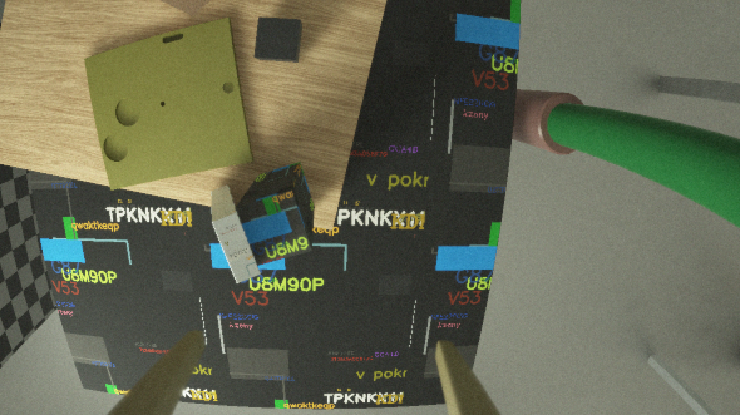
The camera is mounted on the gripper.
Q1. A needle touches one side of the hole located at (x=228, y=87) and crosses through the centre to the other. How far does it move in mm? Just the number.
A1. 15

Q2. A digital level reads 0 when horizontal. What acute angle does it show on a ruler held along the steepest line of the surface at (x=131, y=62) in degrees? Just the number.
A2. 0

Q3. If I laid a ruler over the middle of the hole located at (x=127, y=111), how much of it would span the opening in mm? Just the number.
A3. 39

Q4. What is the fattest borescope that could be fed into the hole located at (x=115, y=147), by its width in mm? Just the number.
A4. 40

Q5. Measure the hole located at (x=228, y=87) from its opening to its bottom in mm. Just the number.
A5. 4

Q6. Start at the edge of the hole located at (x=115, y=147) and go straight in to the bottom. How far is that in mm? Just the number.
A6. 7

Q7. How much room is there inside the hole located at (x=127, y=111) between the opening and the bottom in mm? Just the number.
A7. 6

